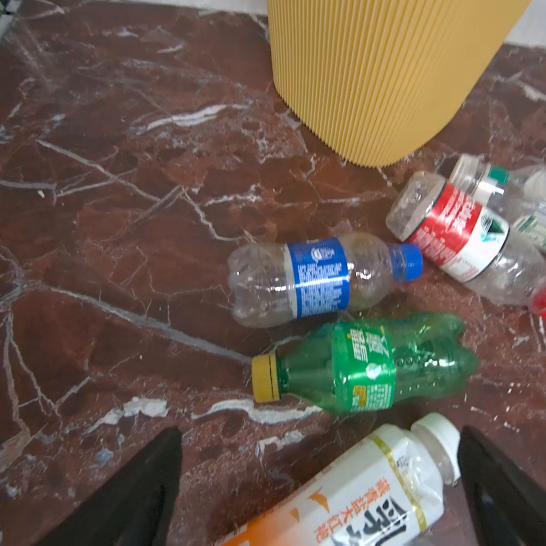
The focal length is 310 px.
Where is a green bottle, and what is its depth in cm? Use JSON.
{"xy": [364, 365], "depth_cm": 20.1}
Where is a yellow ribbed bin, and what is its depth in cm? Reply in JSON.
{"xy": [379, 67], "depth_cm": 23.9}
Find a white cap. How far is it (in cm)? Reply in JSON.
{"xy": [431, 423], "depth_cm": 21.9}
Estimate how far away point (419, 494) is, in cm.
19.0
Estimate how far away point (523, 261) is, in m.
0.258
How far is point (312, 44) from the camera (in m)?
0.266
